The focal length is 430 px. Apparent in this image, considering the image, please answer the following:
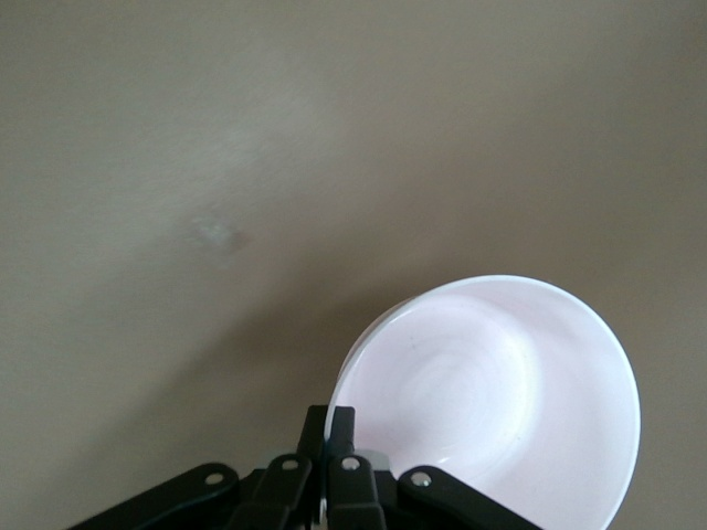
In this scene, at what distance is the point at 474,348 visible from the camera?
20.2 cm

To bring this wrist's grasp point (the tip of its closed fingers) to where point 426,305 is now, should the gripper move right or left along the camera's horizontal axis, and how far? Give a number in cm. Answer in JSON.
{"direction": "right", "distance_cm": 4.2}

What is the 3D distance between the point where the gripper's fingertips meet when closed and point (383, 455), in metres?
0.040

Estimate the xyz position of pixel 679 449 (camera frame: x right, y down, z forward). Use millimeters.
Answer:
(261, 146, 344)

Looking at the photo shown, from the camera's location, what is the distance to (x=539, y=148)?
0.278 m

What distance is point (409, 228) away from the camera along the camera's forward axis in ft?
0.866

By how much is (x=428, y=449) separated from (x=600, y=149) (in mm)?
230

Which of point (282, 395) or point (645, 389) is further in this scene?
point (645, 389)

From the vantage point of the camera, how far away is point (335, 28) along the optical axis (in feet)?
0.779

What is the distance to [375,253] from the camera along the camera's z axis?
261mm

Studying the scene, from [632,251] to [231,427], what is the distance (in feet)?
0.981

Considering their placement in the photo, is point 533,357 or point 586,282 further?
point 586,282

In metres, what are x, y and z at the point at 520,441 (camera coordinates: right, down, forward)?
(0.077, 0.080, 0.199)

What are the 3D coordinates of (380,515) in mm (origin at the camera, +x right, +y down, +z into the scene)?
(5, 52, 90)

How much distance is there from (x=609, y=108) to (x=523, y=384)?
0.677 ft

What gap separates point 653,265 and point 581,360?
7.48 inches

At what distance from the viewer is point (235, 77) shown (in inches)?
9.00

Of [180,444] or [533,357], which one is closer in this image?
[533,357]

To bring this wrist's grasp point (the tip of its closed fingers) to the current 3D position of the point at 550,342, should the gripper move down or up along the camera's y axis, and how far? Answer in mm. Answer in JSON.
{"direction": "up", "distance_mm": 31}

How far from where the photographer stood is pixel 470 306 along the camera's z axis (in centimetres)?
19.4

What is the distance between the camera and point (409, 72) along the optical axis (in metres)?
0.251

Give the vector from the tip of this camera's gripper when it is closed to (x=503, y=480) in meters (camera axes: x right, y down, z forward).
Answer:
(0.078, 0.035, 0.032)

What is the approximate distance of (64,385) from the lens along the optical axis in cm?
22.8

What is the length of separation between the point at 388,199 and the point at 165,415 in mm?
181

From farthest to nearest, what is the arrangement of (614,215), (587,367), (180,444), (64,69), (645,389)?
(645,389) > (614,215) > (180,444) > (64,69) > (587,367)

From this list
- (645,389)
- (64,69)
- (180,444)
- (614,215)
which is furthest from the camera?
(645,389)
